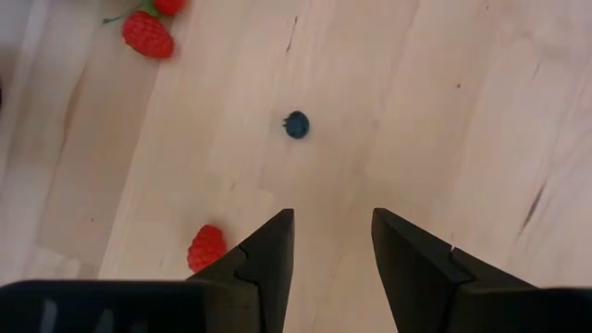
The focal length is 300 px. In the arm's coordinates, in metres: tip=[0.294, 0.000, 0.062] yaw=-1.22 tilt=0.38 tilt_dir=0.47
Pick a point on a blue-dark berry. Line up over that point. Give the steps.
Blue-dark berry: at (296, 124)
Where the gripper would land: (321, 204)
Offset right in the image ~ -0.015 m
Offset up in the image ~ 0.047 m
Image right, in the arm's axes = (cos(yaw), sin(yaw)) = (cos(-1.22), sin(-1.22)) = (0.344, -0.939)
Image up, in the arm's axes = (-sin(yaw), cos(yaw)) = (0.939, 0.344)
Move = offset right * image right + offset up * image up = -0.015 * (0.344, -0.939) + 0.047 * (0.939, 0.344) = (0.039, 0.030) m
Goal = tip + move = (0.294, 0.000) + (0.039, 0.030) = (0.333, 0.030) m
Length of the move = sqrt(0.039**2 + 0.030**2) = 0.049 m
Lined up to begin with (within 0.02 m)? 0.049 >= 0.02, so no
